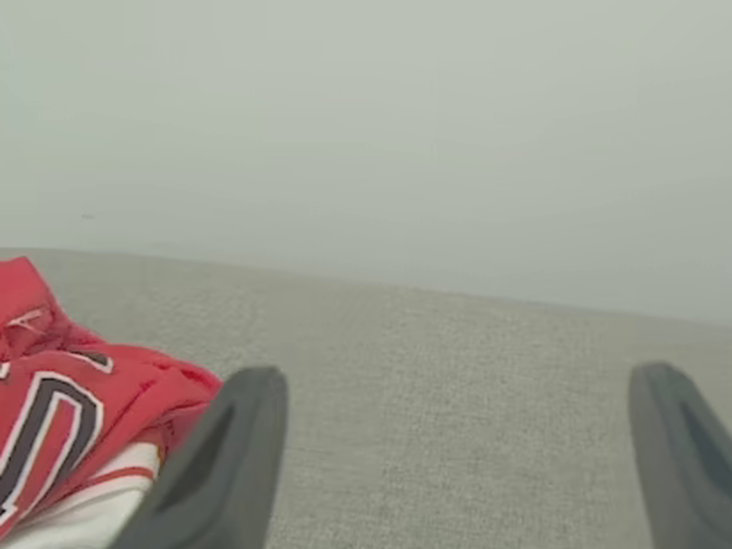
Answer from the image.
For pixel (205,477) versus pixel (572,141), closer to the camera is pixel (205,477).
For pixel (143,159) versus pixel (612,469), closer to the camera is pixel (612,469).
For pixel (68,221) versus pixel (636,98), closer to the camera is pixel (636,98).
